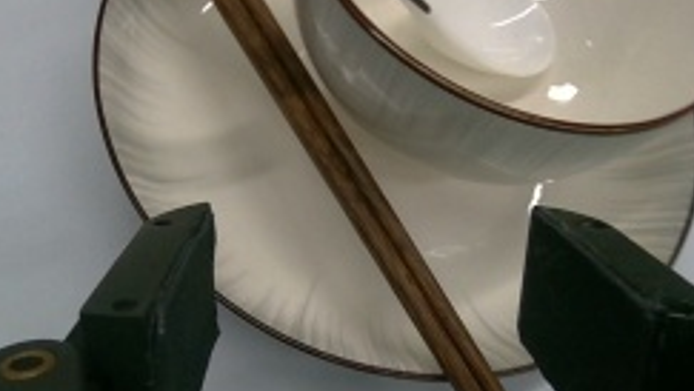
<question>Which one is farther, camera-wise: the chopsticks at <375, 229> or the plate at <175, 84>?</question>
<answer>the plate</answer>
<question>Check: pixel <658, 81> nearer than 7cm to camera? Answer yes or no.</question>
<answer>no</answer>
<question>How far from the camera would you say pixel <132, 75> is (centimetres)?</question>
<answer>18cm</answer>
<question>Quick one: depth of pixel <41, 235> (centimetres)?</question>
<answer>18cm</answer>
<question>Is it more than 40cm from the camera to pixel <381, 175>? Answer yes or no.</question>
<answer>no</answer>
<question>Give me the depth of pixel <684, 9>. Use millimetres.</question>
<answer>179mm</answer>
